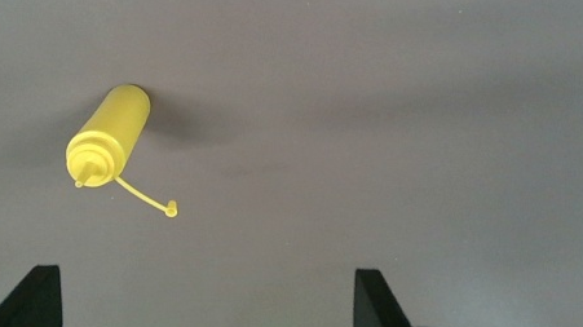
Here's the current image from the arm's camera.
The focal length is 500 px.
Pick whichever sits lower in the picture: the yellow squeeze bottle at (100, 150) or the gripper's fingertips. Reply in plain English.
The gripper's fingertips are lower in the picture.
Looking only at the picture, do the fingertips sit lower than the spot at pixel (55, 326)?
No.
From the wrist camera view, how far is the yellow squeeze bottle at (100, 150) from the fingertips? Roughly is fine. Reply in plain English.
The gap between the jaw tips and the yellow squeeze bottle at (100, 150) is about 26 cm.
